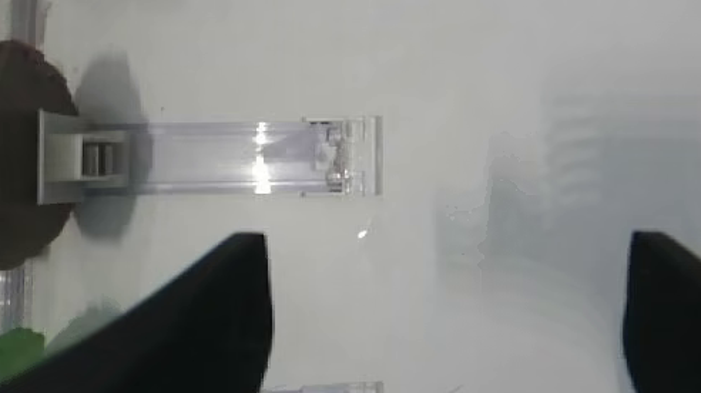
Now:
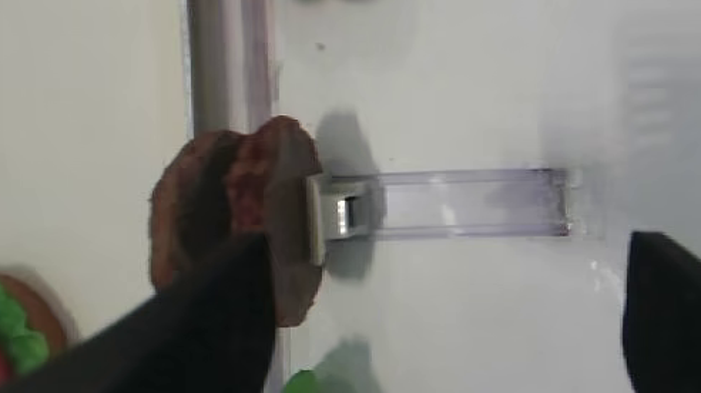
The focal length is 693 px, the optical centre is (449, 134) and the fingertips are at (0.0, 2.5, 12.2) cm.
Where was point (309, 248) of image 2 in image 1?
[36, 189]
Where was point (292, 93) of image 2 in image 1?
[59, 35]
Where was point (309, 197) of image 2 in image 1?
[39, 132]
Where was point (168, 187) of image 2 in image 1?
out of view
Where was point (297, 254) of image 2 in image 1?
[18, 193]
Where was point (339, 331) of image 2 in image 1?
[88, 295]
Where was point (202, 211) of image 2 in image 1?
out of view
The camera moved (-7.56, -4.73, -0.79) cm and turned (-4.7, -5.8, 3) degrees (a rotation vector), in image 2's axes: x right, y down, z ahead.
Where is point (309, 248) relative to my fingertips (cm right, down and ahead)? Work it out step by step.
Match in image 1: (36, 189)
Lens distortion: small
With the camera's turn undone = (36, 189) rotated by (4.7, 5.8, -3) degrees = (129, 149)
Shift in x = 129 − 309 = -180 px
Pixels from centre = 129 − 449 = -320 px
Depth = (focal length × move right − pixels from centre × move ahead) / shift = (693 × (-7.56) − (-320) × (-0.79)) / (-180) = (-5239.08 − 252.8) / (-180) = -5491.88 / (-180) = 30.5 cm
Right of the camera = (x − centre x) × depth / focal length = (309 − 449) × 30.5 / 693 = -6.2 cm
Down from the camera = (y − centre y) × depth / focal length = (248 − 134) × 30.5 / 693 = 5.0 cm
From the fingertips = (right, down, depth) − fingertips = (-6.2, 5.0, 30.5) − (0.0, 2.5, 12.2) = (-6.2, 2.5, 18.3) cm
Would the fingertips close on that exact spot? no
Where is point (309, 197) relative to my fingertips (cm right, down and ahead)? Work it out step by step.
Match in image 1: (39, 132)
Lens distortion: small
With the camera's turn undone = (39, 132) rotated by (4.7, 5.8, -3) degrees = (127, 95)
Shift in x = 127 − 309 = -182 px
Pixels from centre = 127 − 449 = -322 px
Depth = (focal length × move right − pixels from centre × move ahead) / shift = (693 × (-7.56) − (-322) × (-0.79)) / (-182) = (-5239.08 − 254.38) / (-182) = -5493.46 / (-182) = 30.2 cm
Right of the camera = (x − centre x) × depth / focal length = (309 − 449) × 30.2 / 693 = -6.1 cm
Down from the camera = (y − centre y) × depth / focal length = (197 − 134) × 30.2 / 693 = 2.7 cm
From the fingertips = (right, down, depth) − fingertips = (-6.1, 2.7, 30.2) − (0.0, 2.5, 12.2) = (-6.1, 0.2, 18.0) cm
Would the fingertips close on that exact spot? no
